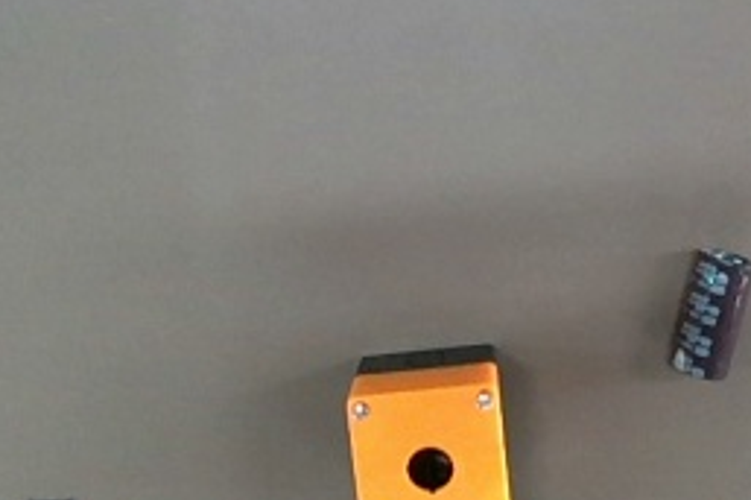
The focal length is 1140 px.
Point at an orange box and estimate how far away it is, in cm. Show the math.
Position in the image: (422, 407)
Edges: (351, 456), (502, 441)
Size in pixels = √((502 - 351)² + (456 - 441)²) = 152 px
True size ≈ 7.2 cm
Distance = focal length × true size / size in pixels = 1140 × 7.2 / 152 = 54.0 cm
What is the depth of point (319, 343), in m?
0.59
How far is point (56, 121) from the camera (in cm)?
57.4
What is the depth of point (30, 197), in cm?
57.9
